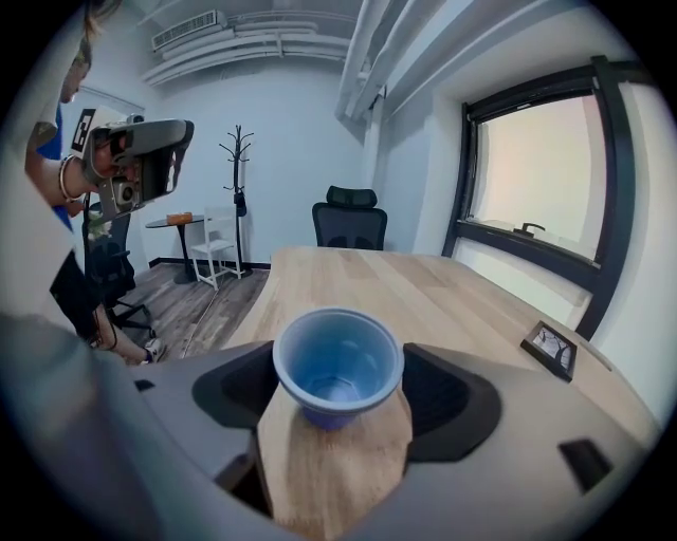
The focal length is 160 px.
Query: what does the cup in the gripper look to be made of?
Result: Plastic, by the look of it
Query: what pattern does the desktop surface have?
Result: Light wood grain in strips
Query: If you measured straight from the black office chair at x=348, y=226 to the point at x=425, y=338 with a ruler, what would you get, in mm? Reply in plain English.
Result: About 936 millimetres.
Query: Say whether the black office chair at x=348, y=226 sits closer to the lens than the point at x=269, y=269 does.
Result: yes
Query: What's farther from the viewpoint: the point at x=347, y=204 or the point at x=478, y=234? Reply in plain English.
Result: The more distant is the point at x=347, y=204.
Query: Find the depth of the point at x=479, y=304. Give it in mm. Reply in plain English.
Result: Somewhere near 296 millimetres.
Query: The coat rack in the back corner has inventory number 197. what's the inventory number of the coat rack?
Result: The coat rack's inventory number is 197.
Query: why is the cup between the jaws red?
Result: It isn't red, it's blue
